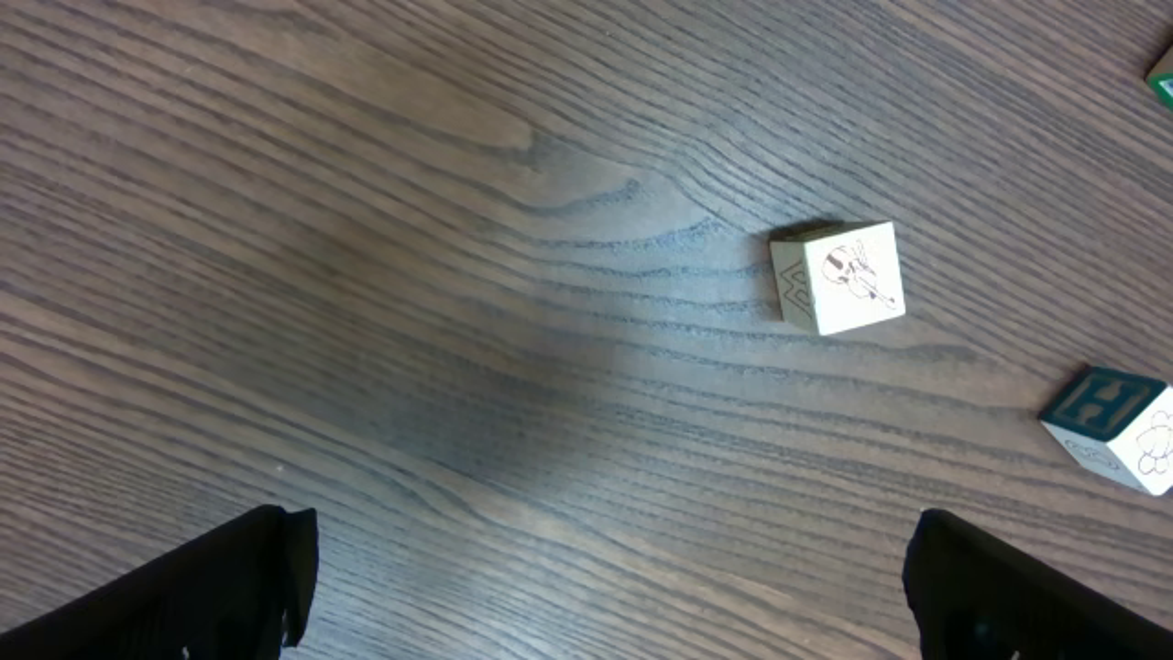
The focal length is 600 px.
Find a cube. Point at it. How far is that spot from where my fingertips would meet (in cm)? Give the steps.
Where the fingertips would meet: pixel (583, 542), depth ≈ 9.5 cm
Cube: pixel (836, 264), depth ≈ 18.7 cm
Ahead = object depth - fingertip depth = 18.7 - 9.5 = 9.2 cm
Right of the fingertips ≈ 7.9 cm
Down from the fingertips ≈ -5.5 cm
Straight-line distance = √(ahead² + right² + down²) = √(9.2² + 7.9² + (-5.5)²) = 13.3 cm
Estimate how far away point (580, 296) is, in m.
0.212
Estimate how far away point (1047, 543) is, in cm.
24.6
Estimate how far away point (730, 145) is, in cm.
20.9
